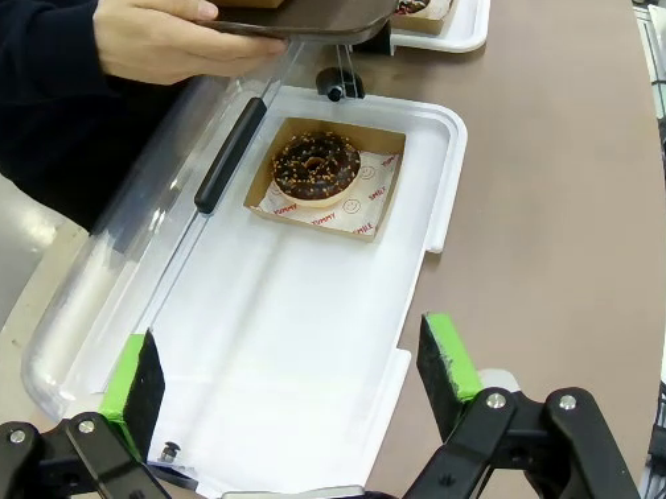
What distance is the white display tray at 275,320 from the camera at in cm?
about 43.8 cm

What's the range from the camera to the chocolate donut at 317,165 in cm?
about 49.7 cm

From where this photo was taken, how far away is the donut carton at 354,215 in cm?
about 48.1 cm

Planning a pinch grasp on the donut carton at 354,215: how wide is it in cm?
about 14.6 cm

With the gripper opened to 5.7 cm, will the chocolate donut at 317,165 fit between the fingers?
no

